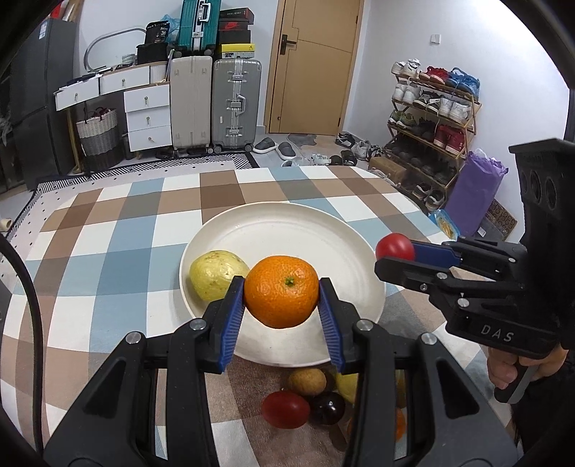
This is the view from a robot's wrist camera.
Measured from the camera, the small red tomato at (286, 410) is 103 mm away.
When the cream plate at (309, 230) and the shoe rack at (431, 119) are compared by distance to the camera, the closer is the cream plate.
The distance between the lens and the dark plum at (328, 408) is 108 mm.
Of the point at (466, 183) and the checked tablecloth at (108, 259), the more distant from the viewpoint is the point at (466, 183).
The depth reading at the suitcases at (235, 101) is 1367 mm.
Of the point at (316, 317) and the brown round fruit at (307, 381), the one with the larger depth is the point at (316, 317).
